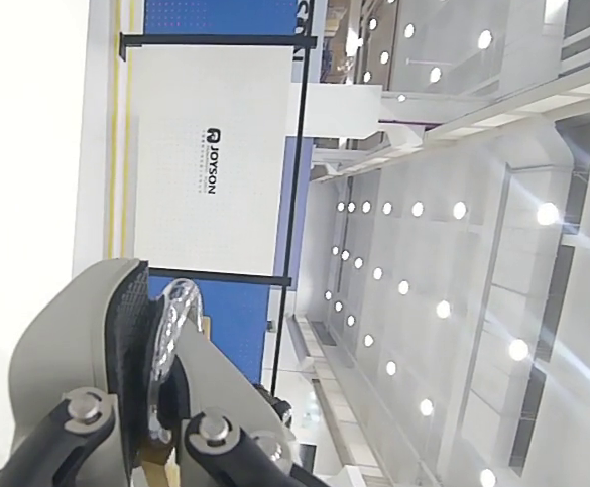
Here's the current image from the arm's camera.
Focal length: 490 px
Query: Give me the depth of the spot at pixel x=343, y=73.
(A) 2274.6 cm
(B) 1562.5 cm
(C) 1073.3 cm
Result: C
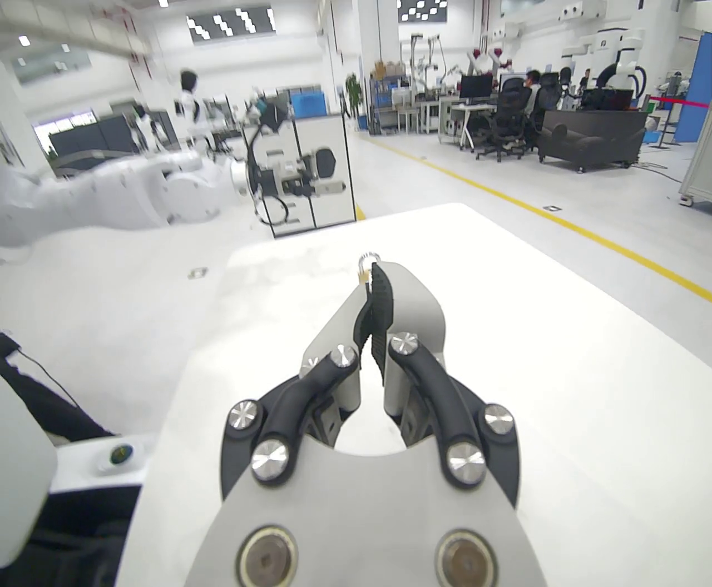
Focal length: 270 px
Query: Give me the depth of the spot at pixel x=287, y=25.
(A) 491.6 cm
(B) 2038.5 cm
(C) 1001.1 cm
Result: A
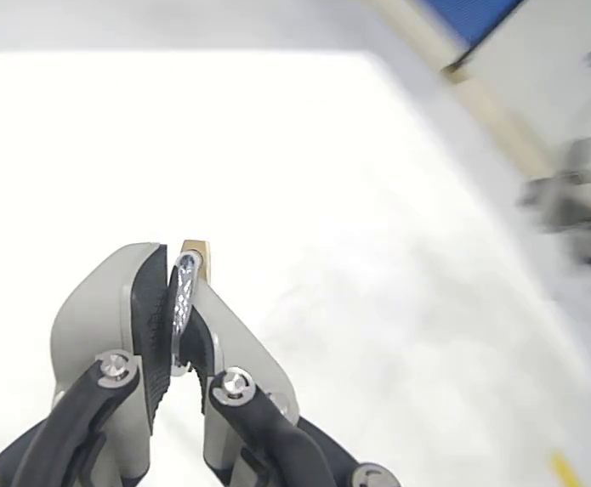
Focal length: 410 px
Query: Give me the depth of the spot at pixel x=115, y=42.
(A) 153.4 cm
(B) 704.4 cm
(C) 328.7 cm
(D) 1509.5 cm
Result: A
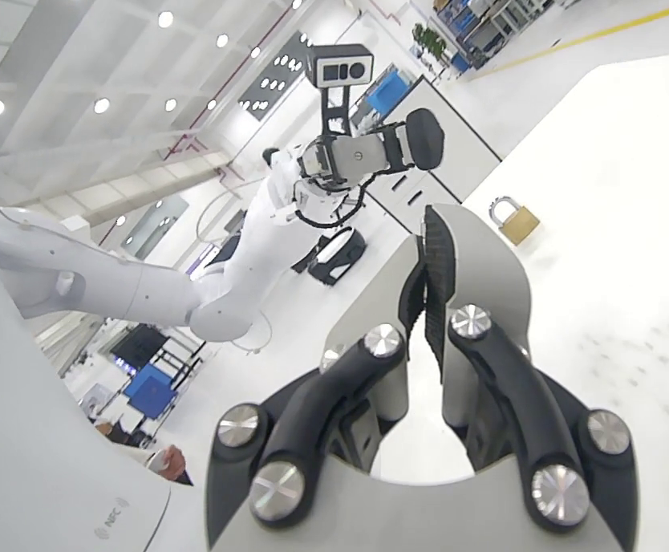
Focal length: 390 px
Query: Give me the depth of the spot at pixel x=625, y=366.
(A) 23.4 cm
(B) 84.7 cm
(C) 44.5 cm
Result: A
